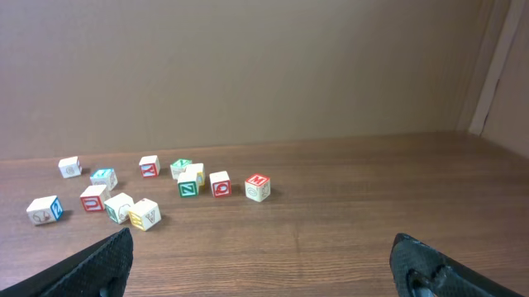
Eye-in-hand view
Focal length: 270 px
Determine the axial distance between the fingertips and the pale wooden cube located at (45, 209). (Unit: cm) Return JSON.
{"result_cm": 24.4}
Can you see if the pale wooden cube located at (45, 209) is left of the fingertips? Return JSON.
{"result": true}
